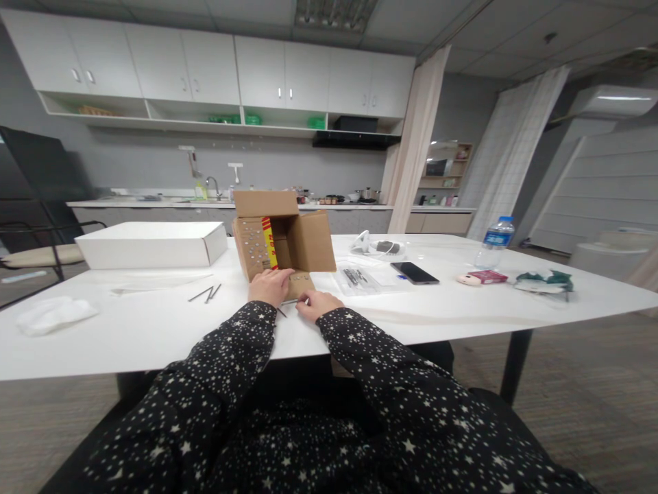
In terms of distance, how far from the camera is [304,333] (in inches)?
15.09

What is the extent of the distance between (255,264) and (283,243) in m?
0.20

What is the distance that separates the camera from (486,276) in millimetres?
665

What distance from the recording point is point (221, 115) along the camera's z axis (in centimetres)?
211.4

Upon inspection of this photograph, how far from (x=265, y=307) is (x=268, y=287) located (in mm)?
49

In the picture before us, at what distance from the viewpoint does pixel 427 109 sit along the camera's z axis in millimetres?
1943

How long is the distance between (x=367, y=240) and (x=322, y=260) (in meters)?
0.39

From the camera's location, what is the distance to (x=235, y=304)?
476mm

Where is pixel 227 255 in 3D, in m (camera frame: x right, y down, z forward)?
(-0.385, 0.046, 0.798)

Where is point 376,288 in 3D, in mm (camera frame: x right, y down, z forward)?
(122, 145, 569)

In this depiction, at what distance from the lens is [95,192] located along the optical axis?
2.38 m

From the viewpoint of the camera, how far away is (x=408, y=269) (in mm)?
715

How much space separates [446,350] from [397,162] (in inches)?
99.34

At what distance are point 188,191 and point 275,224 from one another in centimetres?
258.1

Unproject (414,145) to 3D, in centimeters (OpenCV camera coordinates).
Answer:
(83.4, -132.2, 219.0)

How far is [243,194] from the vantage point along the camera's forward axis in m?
0.48

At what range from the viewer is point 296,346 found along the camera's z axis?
1.176ft

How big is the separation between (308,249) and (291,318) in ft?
0.72
